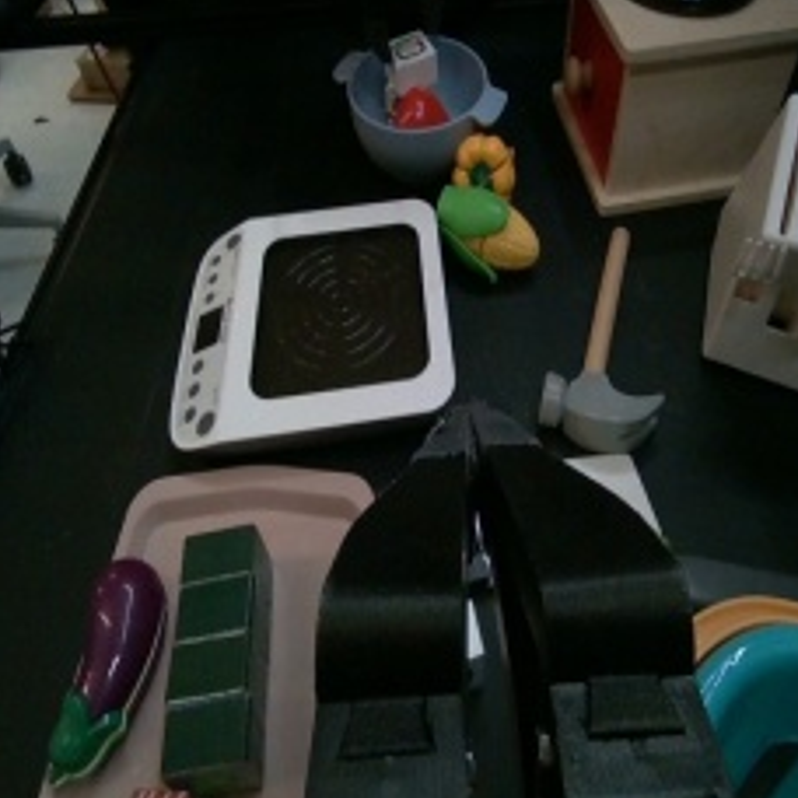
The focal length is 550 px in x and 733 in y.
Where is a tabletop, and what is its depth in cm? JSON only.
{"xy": [208, 169], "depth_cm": 50.3}
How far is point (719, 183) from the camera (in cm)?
44.8
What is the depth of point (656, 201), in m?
0.45
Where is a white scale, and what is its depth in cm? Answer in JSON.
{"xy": [323, 316], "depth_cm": 36.9}
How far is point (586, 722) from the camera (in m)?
0.05
